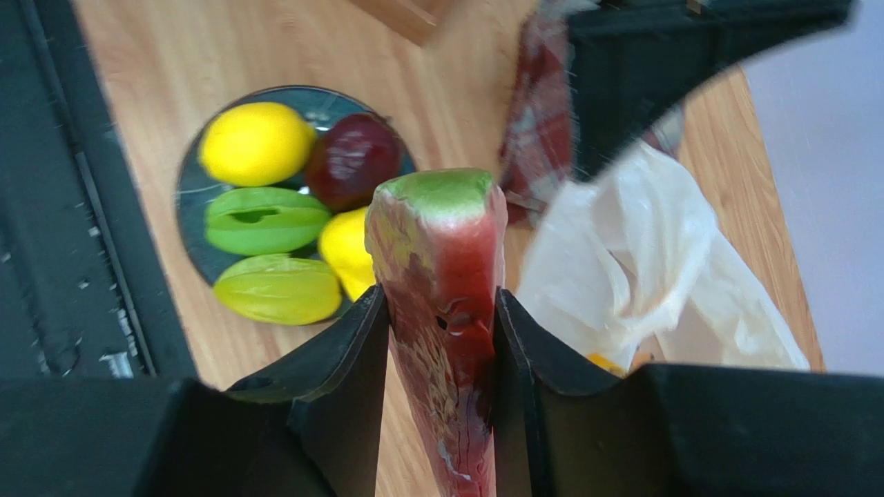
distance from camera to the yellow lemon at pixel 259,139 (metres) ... 0.34
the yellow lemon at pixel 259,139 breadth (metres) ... 0.09
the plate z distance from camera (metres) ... 0.40
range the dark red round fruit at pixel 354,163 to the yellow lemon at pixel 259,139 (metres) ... 0.07
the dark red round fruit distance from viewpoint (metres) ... 0.35
